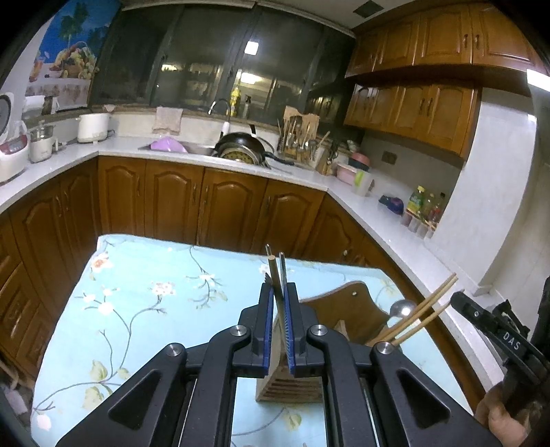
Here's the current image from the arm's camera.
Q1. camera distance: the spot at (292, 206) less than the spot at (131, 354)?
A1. No

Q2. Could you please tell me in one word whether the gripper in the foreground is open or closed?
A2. Closed.

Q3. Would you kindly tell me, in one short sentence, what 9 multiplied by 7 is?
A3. Nine multiplied by seven is 63.

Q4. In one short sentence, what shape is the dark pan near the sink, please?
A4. The pan is round.

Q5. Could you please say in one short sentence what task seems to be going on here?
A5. Long, thin utensils seem to be being sorted at a wooden holder on the table.

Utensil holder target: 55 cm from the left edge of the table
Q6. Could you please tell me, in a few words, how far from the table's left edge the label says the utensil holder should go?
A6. 55 cm.

